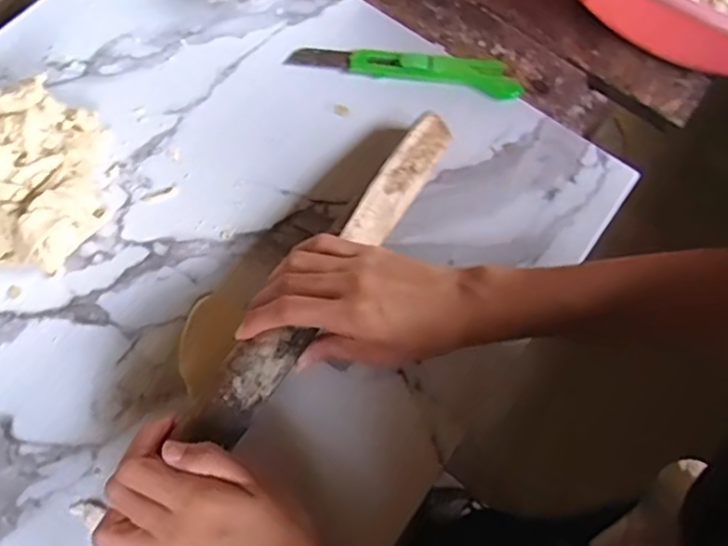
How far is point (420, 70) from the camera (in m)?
0.54
